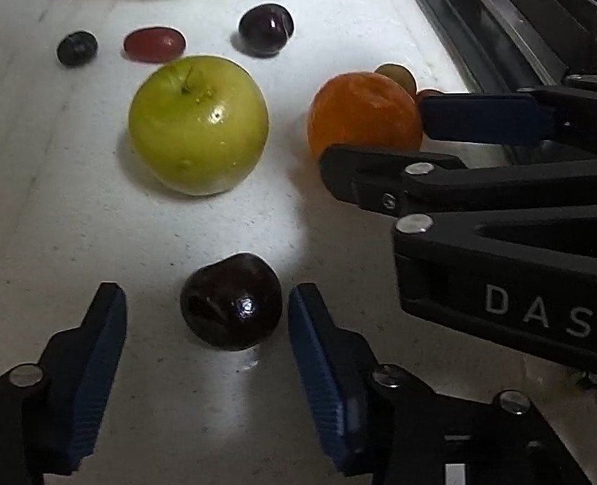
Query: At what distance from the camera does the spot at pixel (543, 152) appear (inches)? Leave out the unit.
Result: 7
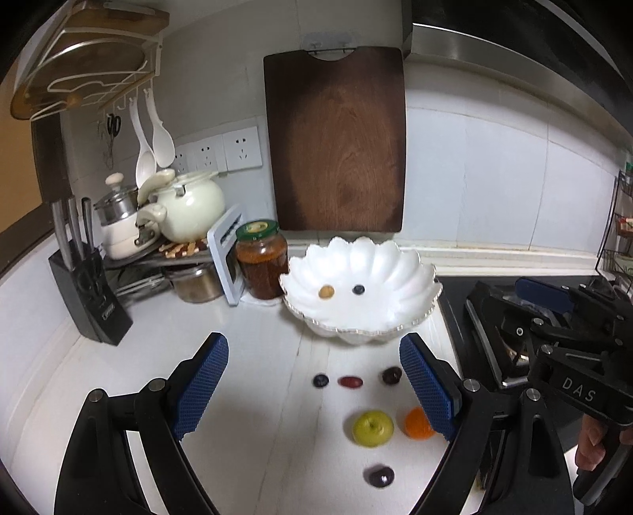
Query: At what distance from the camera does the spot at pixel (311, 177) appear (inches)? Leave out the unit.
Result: 18
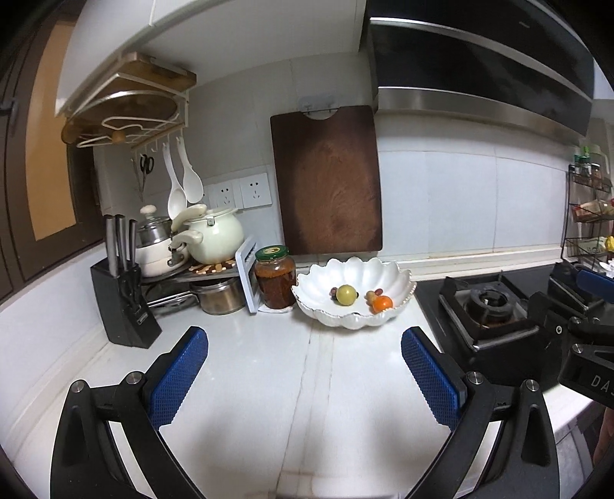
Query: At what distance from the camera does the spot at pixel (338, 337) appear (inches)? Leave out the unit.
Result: 18
